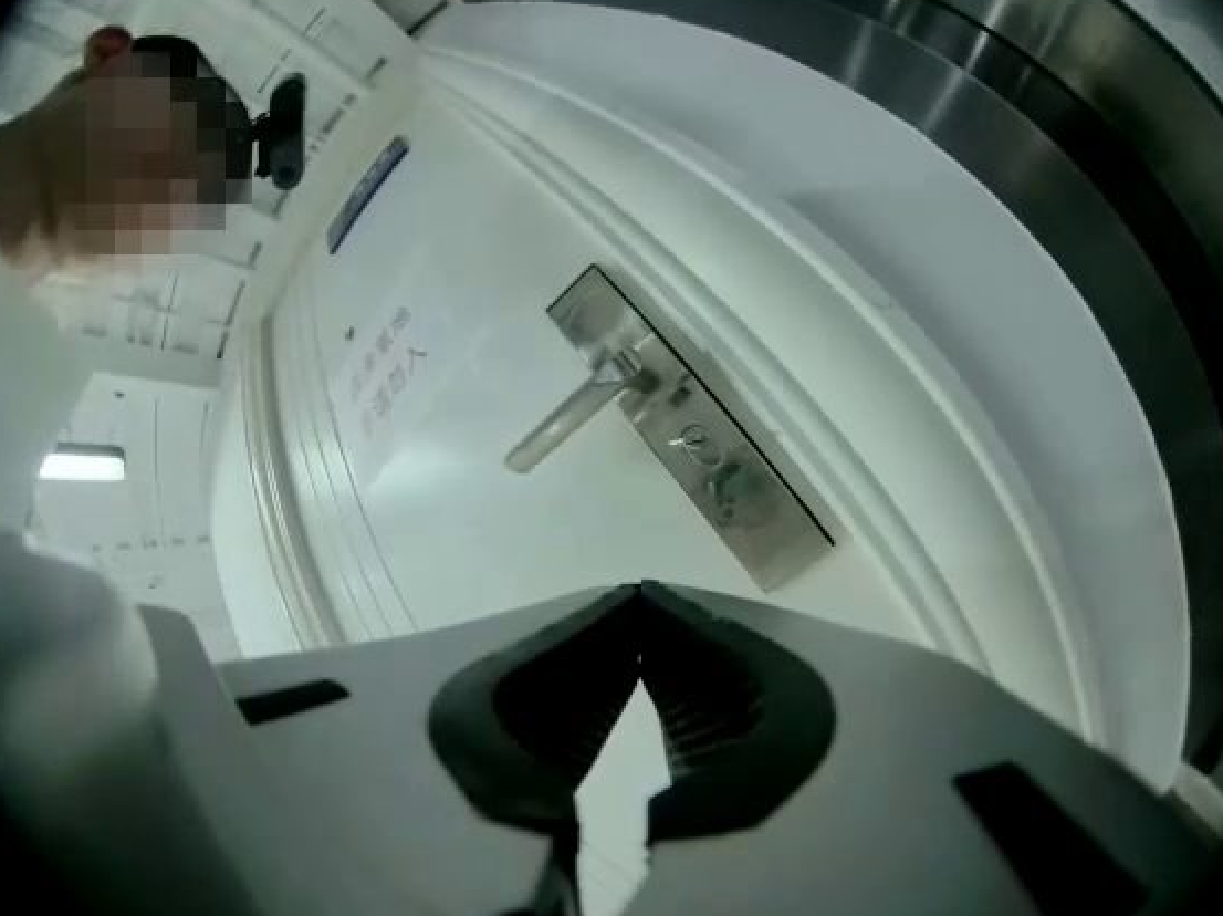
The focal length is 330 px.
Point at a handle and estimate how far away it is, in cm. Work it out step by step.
Location: (620, 377)
Opposite edges: (507, 462), (635, 363)
Span in the image = √((635 - 507)² + (462 - 363)²) = 162 px
True span ≈ 12.1 cm
Distance from the camera = focal length × true span / span in the image = 330 × 12.1 / 162 = 24.6 cm
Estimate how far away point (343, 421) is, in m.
0.456
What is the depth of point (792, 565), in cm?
23.5
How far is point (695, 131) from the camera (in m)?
0.248
